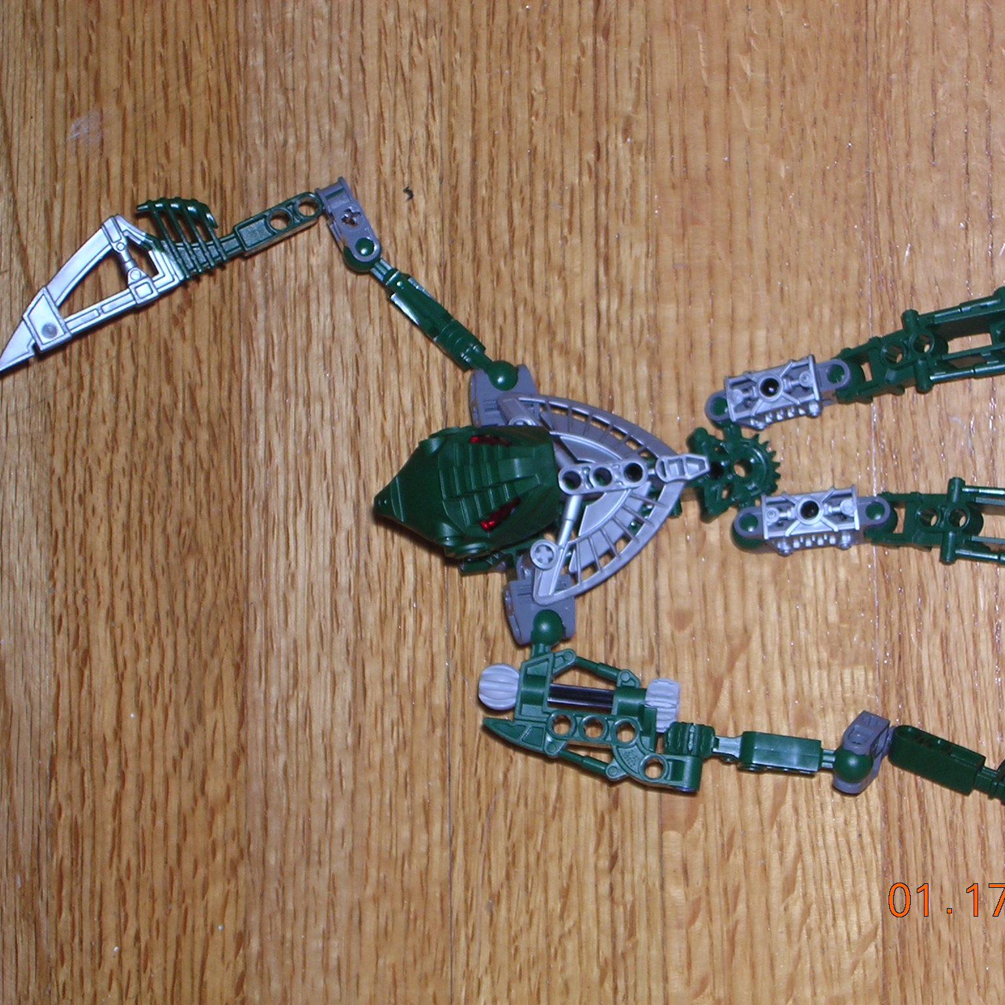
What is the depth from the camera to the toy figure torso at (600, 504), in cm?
70.3
